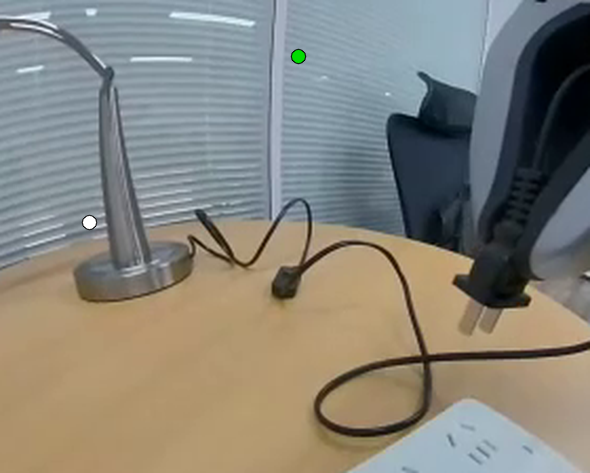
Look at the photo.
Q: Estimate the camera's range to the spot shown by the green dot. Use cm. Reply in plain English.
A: 91.2 cm.
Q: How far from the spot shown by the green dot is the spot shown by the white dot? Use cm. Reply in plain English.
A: 67.3 cm
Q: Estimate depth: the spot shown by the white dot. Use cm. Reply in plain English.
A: Looks like 69.8 cm.
